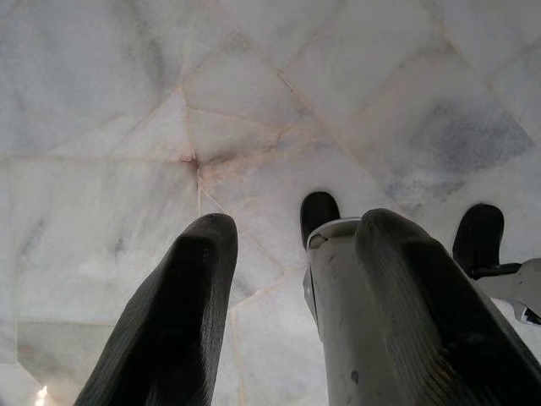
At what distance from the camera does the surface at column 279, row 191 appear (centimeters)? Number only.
65.1
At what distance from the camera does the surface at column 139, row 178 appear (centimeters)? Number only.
67.0
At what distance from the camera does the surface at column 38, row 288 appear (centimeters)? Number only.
70.9
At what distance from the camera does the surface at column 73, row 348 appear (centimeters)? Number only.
71.2
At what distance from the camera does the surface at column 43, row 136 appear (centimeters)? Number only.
68.3
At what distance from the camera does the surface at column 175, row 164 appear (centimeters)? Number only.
66.2
